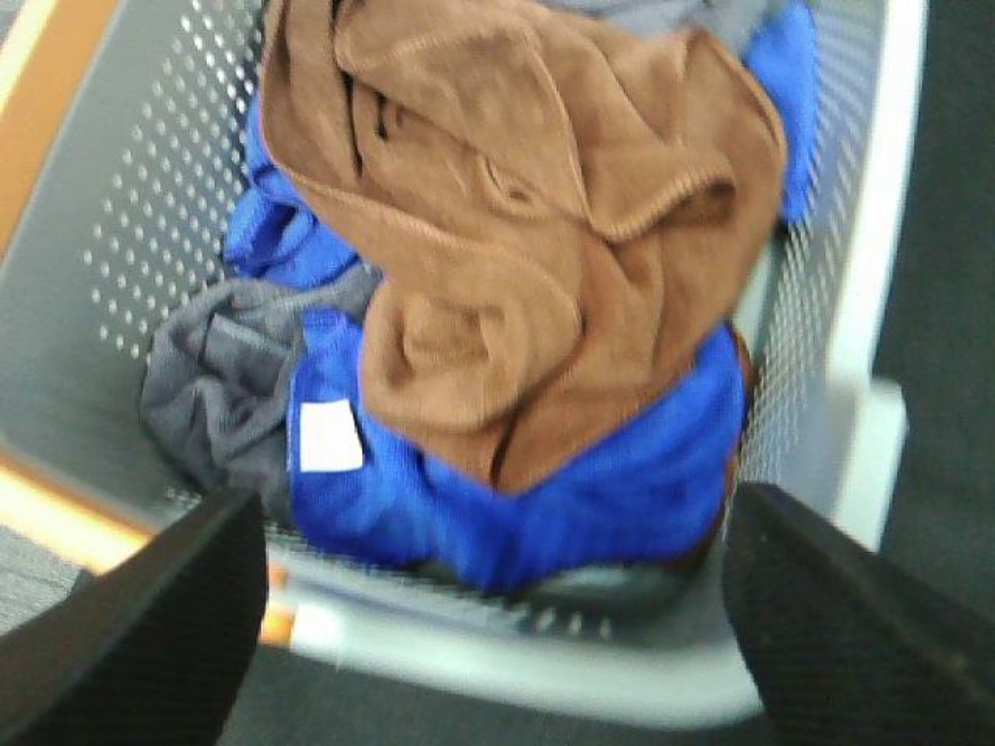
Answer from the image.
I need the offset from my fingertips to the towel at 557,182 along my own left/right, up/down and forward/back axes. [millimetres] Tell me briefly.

27 mm to the right, 24 mm up and 195 mm forward, relative to the hand.

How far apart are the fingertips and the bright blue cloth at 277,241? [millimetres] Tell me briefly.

The bright blue cloth at 277,241 is 284 mm away.

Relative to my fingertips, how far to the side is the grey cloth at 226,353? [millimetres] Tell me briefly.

It's 115 mm to the left.

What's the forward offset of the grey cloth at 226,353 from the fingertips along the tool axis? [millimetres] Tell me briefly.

214 mm from the fingertips.

